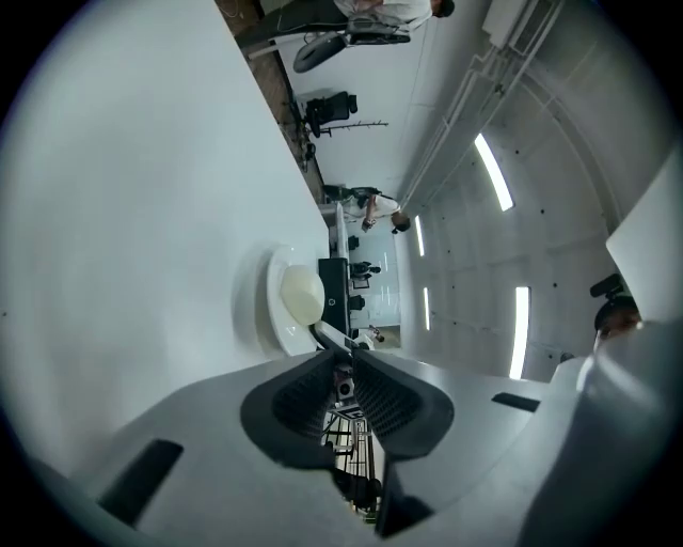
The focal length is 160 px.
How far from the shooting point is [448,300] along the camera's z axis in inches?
165.35

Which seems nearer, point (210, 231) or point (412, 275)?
point (210, 231)

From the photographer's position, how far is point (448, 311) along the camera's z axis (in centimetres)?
420.8

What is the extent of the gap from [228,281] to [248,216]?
0.067 metres

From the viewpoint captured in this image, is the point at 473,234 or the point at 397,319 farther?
the point at 397,319

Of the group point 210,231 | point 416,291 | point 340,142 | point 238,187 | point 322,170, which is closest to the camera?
point 210,231

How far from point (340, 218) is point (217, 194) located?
1672mm

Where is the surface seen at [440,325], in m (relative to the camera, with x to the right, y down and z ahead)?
(3.192, 1.723, 4.631)

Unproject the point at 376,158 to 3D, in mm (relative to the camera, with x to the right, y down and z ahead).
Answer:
(835, -2771, 3410)

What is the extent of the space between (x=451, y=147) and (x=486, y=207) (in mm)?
1381

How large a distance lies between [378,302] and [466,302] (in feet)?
8.139

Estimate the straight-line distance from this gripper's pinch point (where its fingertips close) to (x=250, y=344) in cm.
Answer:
9.5

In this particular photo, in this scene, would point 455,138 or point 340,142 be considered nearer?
point 455,138

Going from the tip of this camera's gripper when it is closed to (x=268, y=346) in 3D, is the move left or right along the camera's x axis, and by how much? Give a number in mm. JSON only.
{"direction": "left", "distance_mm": 89}

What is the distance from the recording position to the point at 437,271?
4.602 m

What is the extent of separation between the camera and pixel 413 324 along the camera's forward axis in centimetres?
481.7

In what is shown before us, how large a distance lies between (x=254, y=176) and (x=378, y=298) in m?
4.968

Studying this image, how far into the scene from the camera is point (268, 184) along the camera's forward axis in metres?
0.174

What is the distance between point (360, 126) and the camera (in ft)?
8.116

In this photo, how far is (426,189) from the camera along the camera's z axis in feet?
12.589

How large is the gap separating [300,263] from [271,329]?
14.5 cm

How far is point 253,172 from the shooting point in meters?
0.141

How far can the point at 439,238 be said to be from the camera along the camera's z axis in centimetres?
452.0

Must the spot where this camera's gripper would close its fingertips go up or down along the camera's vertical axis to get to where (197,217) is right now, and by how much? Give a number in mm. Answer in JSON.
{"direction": "up", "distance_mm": 89}

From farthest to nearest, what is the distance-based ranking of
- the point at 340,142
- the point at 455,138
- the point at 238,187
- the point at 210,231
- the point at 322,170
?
the point at 322,170
the point at 340,142
the point at 455,138
the point at 238,187
the point at 210,231

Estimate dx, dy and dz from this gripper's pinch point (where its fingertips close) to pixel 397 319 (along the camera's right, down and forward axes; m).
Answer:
(1.759, 1.462, 4.749)

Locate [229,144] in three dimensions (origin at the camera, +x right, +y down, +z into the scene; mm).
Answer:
(-96, -110, 100)
